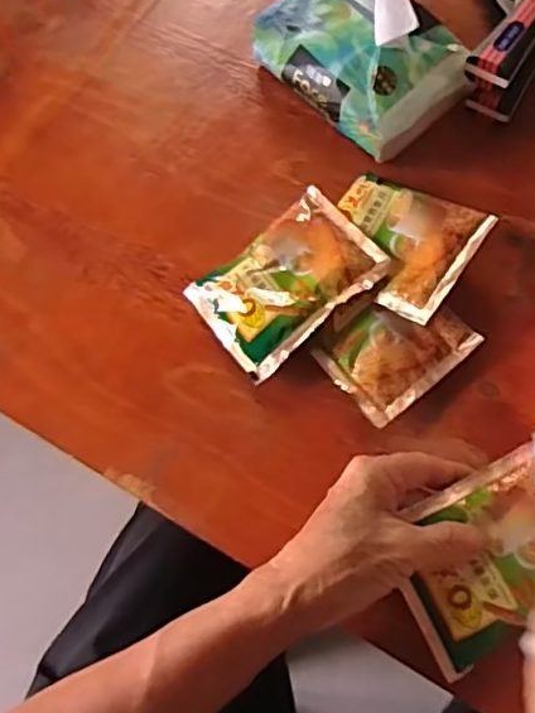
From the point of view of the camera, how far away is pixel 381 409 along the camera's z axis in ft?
1.427

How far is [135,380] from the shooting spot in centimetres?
47.7

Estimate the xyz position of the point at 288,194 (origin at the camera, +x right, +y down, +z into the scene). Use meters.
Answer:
(0.017, -0.116, 0.506)

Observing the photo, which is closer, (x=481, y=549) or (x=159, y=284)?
(x=481, y=549)

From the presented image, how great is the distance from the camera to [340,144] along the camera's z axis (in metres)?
0.523

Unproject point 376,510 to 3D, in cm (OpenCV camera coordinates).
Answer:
(5.8, 7.8, 37.4)

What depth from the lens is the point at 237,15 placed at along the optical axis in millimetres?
577

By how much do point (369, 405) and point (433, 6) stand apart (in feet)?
1.098

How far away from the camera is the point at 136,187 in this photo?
52.4 centimetres

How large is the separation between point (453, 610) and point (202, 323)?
0.232 meters

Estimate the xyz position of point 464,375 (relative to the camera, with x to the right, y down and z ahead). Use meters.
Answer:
(0.127, 0.011, 0.448)

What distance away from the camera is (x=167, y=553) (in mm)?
527

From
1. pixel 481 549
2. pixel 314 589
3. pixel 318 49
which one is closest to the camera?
pixel 314 589

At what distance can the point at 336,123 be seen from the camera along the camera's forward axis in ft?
1.649

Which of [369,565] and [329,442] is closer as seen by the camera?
[369,565]

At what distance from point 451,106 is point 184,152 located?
197 mm

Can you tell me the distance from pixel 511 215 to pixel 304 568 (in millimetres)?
278

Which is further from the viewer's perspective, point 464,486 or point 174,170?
point 174,170

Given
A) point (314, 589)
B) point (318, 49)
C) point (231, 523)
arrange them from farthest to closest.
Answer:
point (318, 49)
point (231, 523)
point (314, 589)

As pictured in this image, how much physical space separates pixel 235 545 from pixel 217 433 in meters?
0.069

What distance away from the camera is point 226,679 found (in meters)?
0.355

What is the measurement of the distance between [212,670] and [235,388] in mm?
171

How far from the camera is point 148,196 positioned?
521mm
